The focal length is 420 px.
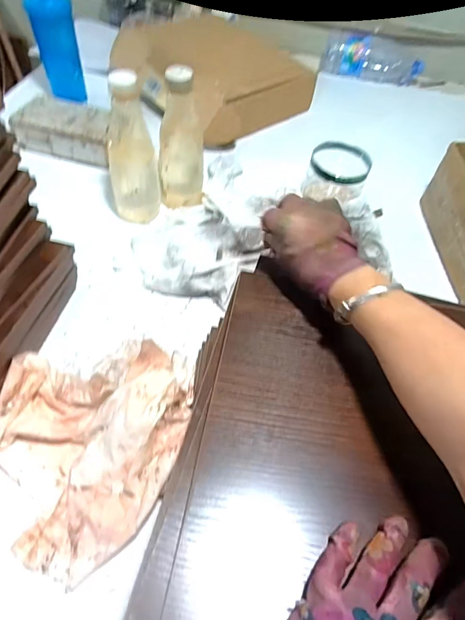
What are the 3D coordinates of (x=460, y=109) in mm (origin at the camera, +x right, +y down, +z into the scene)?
(601, -530, 1115)

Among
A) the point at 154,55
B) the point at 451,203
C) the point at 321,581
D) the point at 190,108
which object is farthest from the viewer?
the point at 154,55

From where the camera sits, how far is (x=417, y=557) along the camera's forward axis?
0.962 feet

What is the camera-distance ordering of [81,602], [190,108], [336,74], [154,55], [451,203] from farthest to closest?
[336,74] → [154,55] → [451,203] → [190,108] → [81,602]

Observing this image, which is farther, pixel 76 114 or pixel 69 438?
pixel 76 114

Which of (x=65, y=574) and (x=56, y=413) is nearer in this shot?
(x=65, y=574)

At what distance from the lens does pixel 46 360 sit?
0.55 m

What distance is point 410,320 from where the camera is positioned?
0.32 meters

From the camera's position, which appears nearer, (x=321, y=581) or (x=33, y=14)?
(x=321, y=581)

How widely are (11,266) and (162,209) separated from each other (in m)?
0.32

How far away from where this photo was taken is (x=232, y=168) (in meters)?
0.82

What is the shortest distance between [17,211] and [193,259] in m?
0.25

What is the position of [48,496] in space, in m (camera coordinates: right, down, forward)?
(-0.196, 0.198, 0.450)

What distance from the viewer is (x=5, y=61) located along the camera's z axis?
1484mm

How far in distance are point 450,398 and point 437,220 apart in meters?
0.57

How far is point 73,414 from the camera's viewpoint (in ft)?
1.67

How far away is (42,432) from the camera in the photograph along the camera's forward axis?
467mm

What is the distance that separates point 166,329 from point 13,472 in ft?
0.83

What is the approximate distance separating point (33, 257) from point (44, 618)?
0.39 m

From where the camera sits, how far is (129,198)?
0.67 metres

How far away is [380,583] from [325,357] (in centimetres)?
19.1

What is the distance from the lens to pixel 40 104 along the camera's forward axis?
2.783 feet

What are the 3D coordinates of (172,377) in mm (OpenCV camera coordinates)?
(-70, 79, 494)
